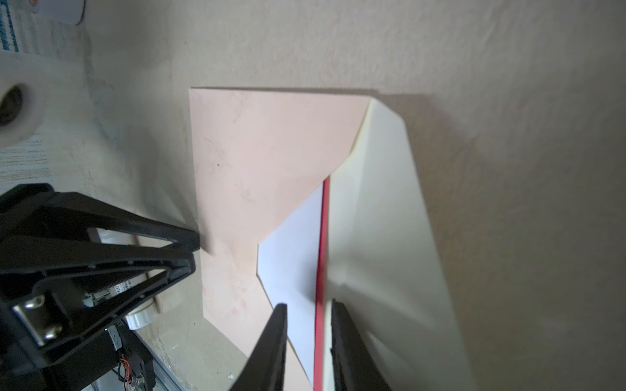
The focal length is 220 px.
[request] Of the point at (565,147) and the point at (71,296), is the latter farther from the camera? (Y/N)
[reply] Y
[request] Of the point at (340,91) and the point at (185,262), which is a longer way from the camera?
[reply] the point at (185,262)
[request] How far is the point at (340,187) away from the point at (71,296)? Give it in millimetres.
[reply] 153 millimetres
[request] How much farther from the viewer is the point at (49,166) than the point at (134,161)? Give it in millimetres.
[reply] 210 millimetres
